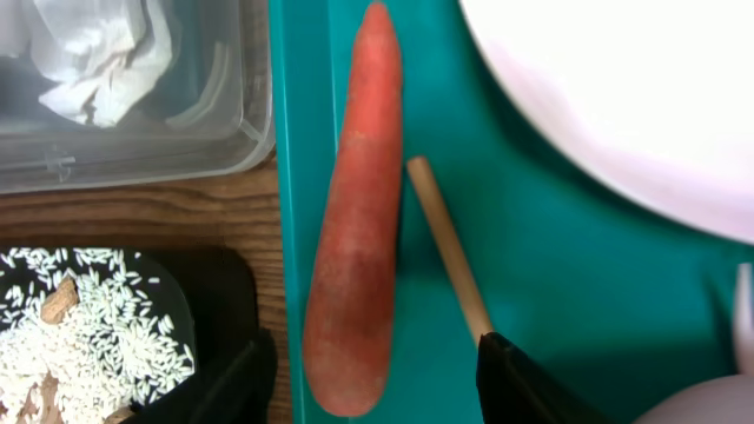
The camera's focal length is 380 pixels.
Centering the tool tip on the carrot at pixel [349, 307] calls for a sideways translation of 8 mm to the left.
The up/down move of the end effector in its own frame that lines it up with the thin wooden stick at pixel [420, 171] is 29 mm up.
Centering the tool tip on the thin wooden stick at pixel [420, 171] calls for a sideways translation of 14 mm to the right.
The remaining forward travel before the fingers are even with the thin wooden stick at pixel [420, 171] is 49 mm.
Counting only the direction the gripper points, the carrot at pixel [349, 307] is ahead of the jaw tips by 19 mm.
